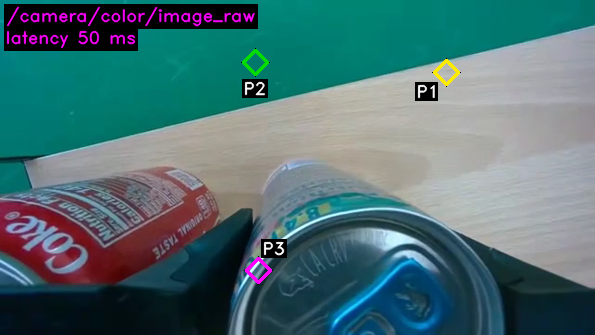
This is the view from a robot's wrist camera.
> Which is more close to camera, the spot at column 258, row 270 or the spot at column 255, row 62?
The spot at column 258, row 270, I think.
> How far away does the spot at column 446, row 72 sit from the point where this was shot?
That's 7.6 inches.
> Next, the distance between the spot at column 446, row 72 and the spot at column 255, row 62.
Looks like 5.3 inches.
